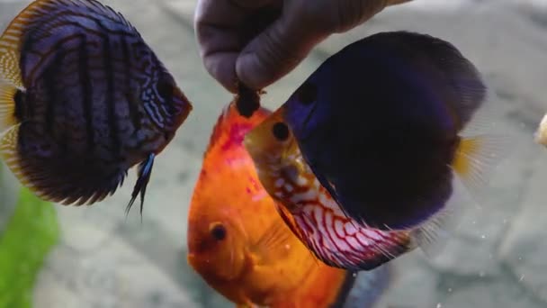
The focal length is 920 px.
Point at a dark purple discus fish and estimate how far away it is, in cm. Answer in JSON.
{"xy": [393, 127], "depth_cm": 49.4}
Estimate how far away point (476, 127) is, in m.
0.522
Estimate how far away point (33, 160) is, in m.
0.538
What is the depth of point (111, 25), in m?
0.532
